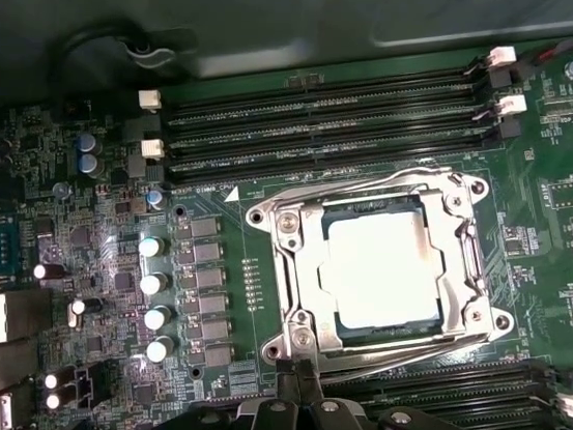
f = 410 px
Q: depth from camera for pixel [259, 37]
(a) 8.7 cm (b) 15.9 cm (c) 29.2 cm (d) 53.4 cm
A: b
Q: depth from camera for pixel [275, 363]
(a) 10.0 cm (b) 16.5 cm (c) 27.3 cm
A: b
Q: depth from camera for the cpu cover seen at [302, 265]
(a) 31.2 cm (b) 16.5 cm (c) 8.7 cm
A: b
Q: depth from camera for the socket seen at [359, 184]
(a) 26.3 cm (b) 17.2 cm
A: b
